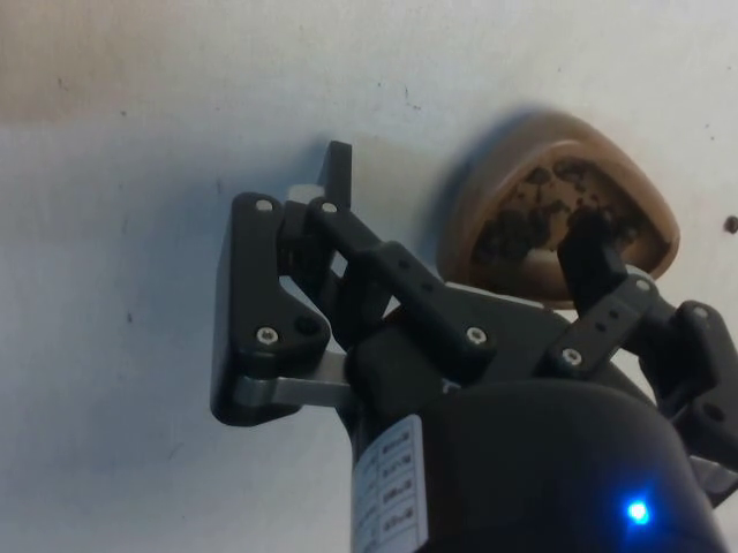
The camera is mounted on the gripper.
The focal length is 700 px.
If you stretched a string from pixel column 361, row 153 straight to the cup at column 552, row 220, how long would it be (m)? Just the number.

0.081

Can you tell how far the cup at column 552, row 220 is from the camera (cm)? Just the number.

27.2

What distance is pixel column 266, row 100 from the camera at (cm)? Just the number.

23.2

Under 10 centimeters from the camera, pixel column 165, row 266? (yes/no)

no

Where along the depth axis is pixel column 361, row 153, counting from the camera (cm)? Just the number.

24.8

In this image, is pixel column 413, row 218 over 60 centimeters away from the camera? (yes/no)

no

